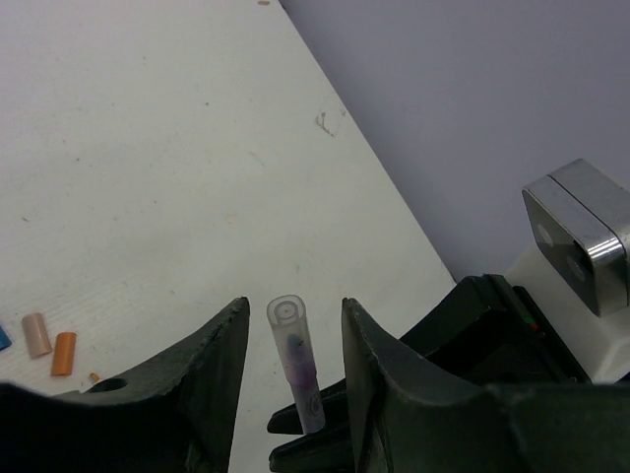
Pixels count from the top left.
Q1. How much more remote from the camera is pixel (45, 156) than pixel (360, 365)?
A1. 0.239 m

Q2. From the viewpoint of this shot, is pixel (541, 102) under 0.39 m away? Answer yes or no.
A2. No

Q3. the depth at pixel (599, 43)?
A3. 0.506 m

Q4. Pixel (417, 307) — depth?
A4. 0.601 m

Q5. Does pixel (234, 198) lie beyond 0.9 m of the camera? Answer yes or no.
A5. No

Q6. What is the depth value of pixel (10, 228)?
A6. 0.292 m

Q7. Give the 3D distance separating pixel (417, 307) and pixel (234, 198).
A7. 0.333 m

